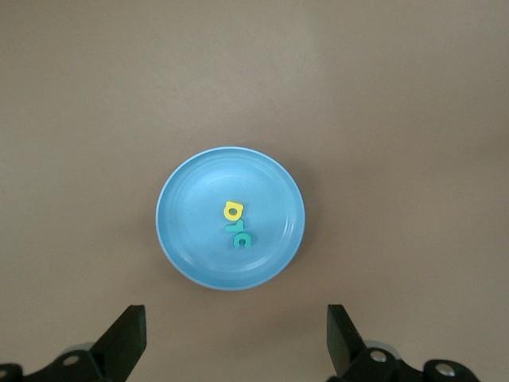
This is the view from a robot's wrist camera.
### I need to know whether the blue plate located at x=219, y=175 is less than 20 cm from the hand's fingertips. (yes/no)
no

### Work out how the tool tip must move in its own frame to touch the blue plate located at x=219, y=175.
left: 4.0 cm, up: 6.5 cm, forward: 25.9 cm

